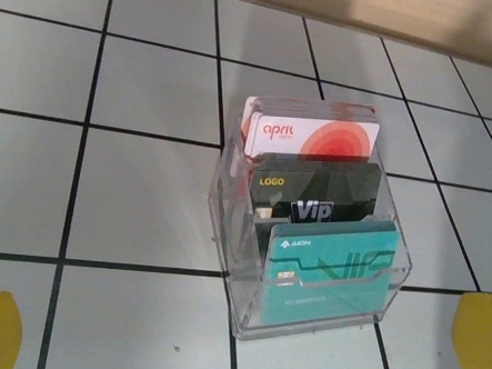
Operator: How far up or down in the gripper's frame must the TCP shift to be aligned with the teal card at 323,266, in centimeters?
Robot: Down by 9.9 cm
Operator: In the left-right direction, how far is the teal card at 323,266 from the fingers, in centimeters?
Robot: Right by 5.3 cm
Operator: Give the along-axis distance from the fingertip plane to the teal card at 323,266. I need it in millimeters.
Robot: 131 mm
